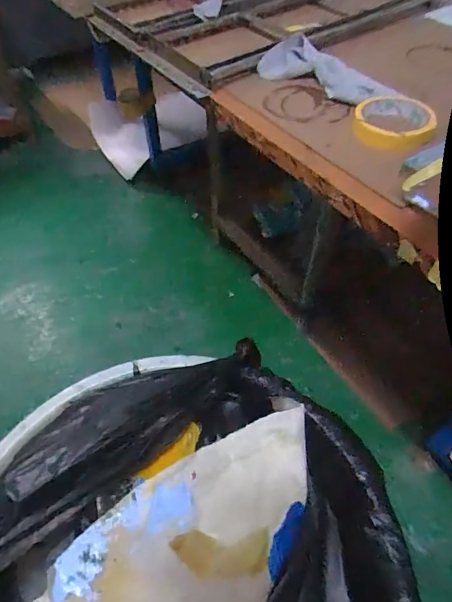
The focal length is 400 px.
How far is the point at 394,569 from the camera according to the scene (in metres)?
0.417

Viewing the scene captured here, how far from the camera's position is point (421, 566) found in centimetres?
89.9

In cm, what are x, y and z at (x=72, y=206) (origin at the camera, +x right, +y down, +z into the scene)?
(-71.9, -44.1, 188.7)

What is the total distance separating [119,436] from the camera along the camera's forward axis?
0.459m

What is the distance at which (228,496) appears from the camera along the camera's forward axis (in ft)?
1.379

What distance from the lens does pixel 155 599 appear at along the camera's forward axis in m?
0.361

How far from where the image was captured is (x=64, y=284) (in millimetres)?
1485

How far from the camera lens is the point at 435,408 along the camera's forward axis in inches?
38.67

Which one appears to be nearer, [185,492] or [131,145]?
[185,492]

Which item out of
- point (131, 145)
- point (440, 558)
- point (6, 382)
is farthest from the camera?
point (131, 145)

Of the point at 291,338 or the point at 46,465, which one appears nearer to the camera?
the point at 46,465

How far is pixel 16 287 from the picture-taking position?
1.559 metres

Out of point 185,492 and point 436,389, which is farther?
point 436,389

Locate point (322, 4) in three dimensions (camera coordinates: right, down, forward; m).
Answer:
(0.192, -0.589, 0.800)

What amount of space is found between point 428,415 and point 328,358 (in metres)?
0.288

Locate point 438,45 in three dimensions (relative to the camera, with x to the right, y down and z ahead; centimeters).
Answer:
(35.2, -42.3, 66.8)

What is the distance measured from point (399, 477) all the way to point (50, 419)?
841 millimetres

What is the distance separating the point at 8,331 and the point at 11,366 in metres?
0.151

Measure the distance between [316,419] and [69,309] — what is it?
1.088 meters

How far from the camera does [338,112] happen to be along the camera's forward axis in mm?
548

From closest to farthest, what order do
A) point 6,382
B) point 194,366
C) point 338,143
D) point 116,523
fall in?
point 116,523 → point 338,143 → point 194,366 → point 6,382

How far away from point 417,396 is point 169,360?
72.9 cm

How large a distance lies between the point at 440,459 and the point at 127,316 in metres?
0.971
